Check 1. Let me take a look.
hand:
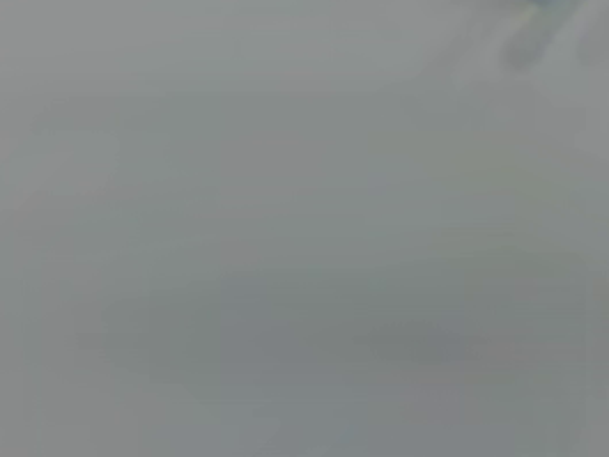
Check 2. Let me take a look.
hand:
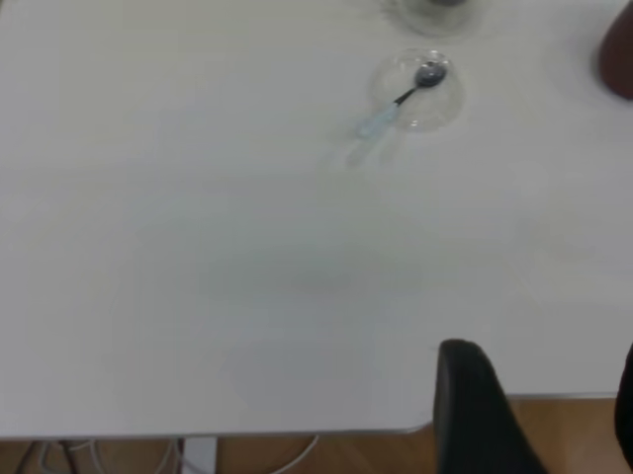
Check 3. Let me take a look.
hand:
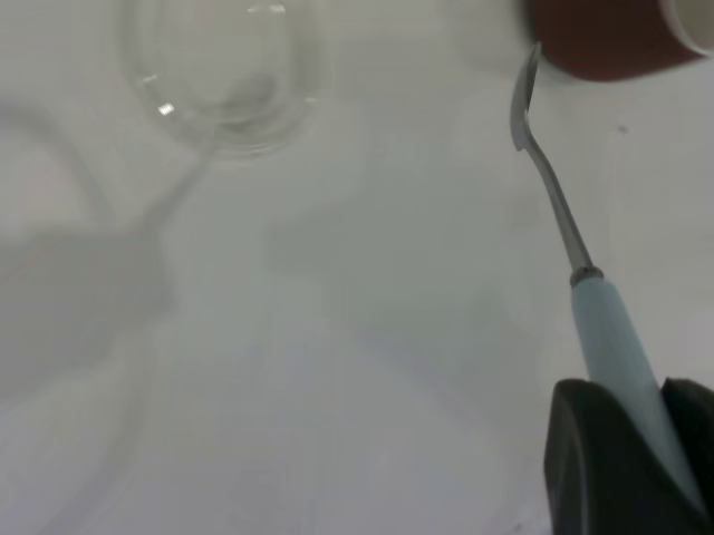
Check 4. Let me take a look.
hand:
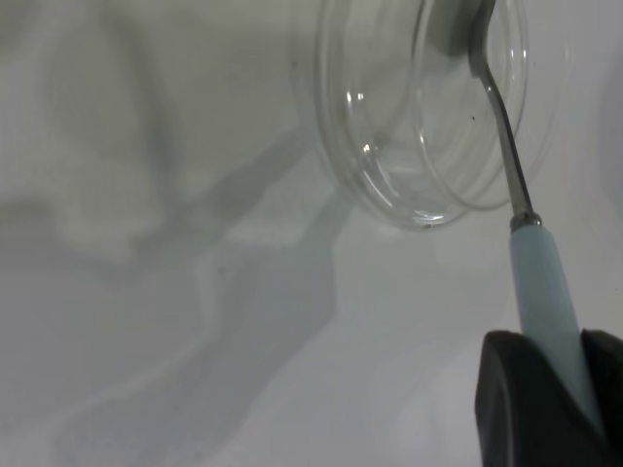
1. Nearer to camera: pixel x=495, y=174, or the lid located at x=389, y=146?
Checking pixel x=495, y=174 against the lid located at x=389, y=146, the one with less depth is the lid located at x=389, y=146.
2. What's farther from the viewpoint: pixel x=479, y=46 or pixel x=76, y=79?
Checking pixel x=479, y=46 against pixel x=76, y=79, the farther from the camera turns out to be pixel x=479, y=46.
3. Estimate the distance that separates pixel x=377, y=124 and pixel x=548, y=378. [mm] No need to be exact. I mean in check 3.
The real-world distance between pixel x=377, y=124 and pixel x=548, y=378 is approximately 204 mm.
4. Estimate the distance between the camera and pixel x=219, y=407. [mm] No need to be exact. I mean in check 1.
The z-distance from the camera to pixel x=219, y=407 is 490 mm.
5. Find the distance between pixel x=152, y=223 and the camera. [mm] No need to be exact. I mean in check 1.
Looking through the camera, pixel x=152, y=223 is about 524 mm away.
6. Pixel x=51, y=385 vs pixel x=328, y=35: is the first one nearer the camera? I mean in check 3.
Yes.
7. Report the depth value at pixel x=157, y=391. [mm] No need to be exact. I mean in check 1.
From the lens, pixel x=157, y=391 is about 495 mm away.
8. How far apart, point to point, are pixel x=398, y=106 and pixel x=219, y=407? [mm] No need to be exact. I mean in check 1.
distance from pixel x=398, y=106 to pixel x=219, y=407 is roughly 137 mm
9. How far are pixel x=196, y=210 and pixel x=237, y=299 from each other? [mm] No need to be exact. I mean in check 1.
The Euclidean distance from pixel x=196, y=210 to pixel x=237, y=299 measures 40 mm.
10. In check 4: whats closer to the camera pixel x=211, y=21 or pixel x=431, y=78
Checking pixel x=211, y=21 against pixel x=431, y=78, the one with less depth is pixel x=211, y=21.
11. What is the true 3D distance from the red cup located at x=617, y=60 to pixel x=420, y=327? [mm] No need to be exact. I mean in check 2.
The 3D distance between the red cup located at x=617, y=60 and pixel x=420, y=327 comes to 318 mm.
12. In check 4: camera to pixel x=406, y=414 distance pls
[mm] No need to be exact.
Judging by eye, pixel x=406, y=414 is 209 mm from the camera.
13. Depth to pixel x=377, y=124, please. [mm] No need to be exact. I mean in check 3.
The range from the camera to pixel x=377, y=124 is 353 mm.
